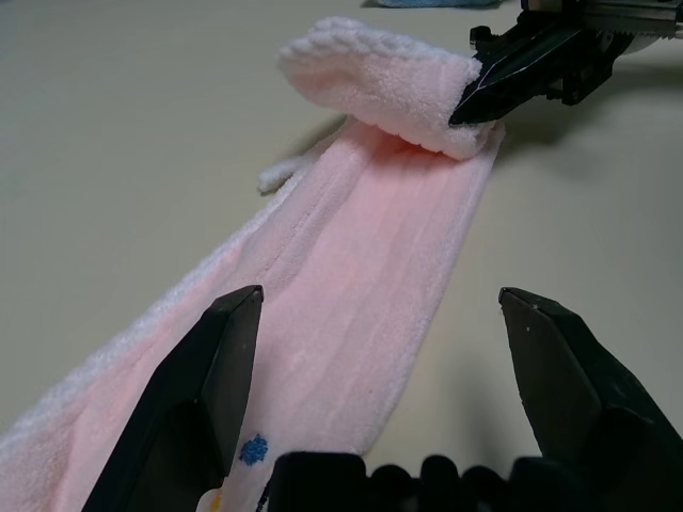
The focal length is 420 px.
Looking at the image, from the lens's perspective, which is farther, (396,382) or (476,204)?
(476,204)

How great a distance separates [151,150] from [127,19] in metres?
0.439

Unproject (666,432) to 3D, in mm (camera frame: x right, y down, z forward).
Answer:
(53, 27, 67)

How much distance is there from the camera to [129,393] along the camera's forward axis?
0.163 m

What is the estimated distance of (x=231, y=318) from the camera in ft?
0.317

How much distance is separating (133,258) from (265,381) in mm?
124

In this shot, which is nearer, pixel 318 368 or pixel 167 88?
pixel 318 368

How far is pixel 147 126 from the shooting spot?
13.77 inches

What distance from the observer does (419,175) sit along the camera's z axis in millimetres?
234

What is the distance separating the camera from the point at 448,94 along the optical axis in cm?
20.4

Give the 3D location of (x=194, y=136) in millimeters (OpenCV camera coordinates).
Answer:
(-112, -100, 326)

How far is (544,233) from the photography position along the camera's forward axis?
8.01 inches

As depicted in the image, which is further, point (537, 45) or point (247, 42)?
point (247, 42)

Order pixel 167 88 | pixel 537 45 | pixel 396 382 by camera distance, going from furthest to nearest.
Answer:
pixel 167 88 > pixel 537 45 > pixel 396 382

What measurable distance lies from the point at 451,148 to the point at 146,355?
0.590ft

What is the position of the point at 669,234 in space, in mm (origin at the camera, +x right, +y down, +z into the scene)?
(154, -14, 192)

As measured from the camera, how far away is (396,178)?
0.235 m

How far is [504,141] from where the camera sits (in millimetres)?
259

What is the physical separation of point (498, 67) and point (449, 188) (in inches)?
2.47

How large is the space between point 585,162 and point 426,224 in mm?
108

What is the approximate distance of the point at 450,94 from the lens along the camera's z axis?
0.668 ft

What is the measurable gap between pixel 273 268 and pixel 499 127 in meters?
0.169

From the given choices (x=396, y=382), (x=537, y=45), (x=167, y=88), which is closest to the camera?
(x=396, y=382)
